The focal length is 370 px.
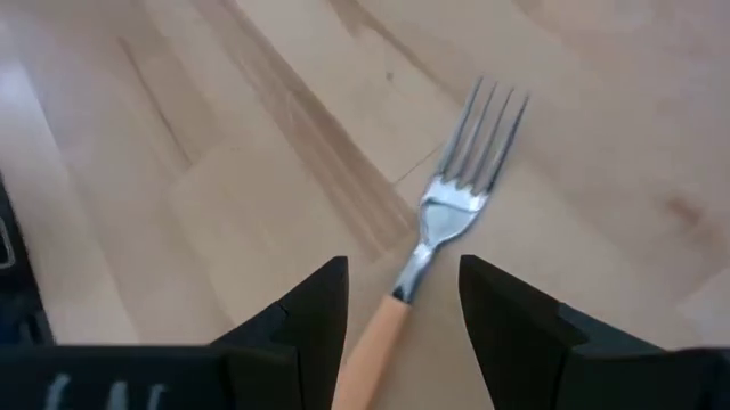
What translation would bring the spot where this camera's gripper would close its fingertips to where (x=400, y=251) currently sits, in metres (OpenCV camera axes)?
(0.004, 0.001, 0.048)

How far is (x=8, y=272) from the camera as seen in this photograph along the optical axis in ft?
0.662

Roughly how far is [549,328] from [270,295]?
0.438 feet

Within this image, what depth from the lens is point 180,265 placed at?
18.9 centimetres

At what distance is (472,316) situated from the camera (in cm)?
9.3

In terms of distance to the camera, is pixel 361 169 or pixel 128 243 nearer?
pixel 361 169

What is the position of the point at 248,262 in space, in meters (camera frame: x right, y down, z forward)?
(-0.057, 0.027, 0.178)

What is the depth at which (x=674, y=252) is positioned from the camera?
128 millimetres

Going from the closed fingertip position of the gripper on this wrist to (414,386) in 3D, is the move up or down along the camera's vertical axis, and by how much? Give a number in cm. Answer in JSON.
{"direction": "down", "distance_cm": 5.2}

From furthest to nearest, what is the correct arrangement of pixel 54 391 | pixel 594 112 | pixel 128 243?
pixel 128 243, pixel 594 112, pixel 54 391

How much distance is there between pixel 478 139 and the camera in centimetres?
15.8

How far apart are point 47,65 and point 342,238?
268 millimetres

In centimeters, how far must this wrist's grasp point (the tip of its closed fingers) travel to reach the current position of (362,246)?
5.5

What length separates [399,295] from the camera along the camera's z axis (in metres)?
0.151

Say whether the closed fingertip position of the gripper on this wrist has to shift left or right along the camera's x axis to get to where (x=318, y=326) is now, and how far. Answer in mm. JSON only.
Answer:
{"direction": "left", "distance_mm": 19}

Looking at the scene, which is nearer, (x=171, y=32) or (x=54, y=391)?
(x=54, y=391)

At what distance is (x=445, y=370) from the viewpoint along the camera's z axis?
14.1 centimetres

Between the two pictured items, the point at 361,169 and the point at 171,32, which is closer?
the point at 361,169

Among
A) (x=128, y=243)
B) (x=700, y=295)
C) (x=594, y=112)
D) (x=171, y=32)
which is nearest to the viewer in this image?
(x=700, y=295)

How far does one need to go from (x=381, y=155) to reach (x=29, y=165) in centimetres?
24.6

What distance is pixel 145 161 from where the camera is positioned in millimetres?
214

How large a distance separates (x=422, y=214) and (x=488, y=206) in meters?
0.027

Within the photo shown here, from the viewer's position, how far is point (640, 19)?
0.489ft

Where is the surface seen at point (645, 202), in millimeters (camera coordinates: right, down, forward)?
(103, -1, 134)

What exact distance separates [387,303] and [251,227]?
0.256 ft

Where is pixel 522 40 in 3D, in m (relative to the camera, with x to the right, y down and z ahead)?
(0.069, -0.074, 0.162)

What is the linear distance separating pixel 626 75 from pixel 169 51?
246 mm
